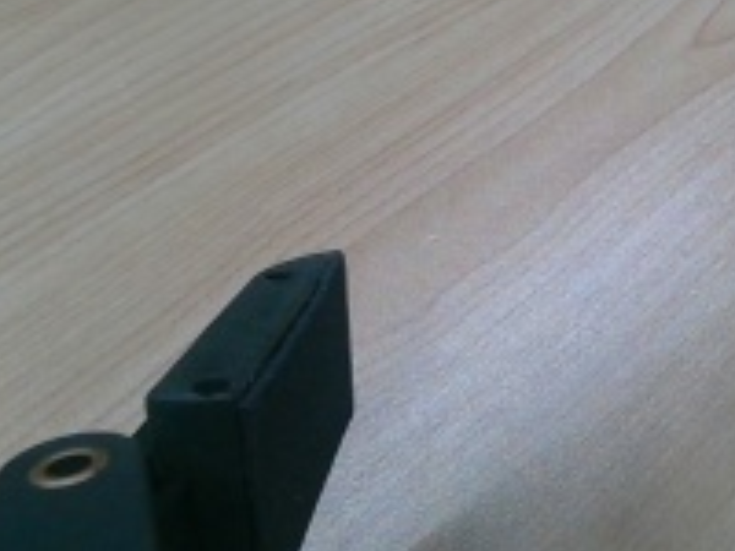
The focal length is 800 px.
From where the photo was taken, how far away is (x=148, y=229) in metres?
0.169

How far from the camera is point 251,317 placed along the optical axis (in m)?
0.086

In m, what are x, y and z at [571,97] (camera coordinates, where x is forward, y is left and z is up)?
(0.175, -0.046, 0.040)

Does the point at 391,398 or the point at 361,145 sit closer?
the point at 391,398

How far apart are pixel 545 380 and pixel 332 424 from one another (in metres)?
0.050

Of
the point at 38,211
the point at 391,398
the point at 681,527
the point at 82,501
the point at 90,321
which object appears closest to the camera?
the point at 82,501

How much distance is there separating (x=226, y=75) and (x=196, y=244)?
0.052 m

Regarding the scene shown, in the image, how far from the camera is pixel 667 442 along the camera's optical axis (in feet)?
0.403

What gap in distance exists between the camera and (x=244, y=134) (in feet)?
0.600

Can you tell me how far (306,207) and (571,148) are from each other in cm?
5.7

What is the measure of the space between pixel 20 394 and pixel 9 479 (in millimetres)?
84

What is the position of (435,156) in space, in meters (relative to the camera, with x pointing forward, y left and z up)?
(0.170, -0.015, 0.025)

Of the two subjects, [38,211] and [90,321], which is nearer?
[90,321]

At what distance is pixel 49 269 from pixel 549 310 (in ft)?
0.316

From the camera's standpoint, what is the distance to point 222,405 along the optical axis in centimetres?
7.1

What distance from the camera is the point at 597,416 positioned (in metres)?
0.128

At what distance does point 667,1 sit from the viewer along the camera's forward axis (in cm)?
19.1

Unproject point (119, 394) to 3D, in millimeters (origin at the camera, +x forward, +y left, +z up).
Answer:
(146, 41, -20)

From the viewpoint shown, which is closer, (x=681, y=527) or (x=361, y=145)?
(x=681, y=527)

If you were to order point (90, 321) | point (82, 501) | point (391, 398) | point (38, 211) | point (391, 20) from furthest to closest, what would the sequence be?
point (391, 20)
point (38, 211)
point (90, 321)
point (391, 398)
point (82, 501)

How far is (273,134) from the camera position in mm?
181

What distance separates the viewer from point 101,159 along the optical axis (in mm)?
183
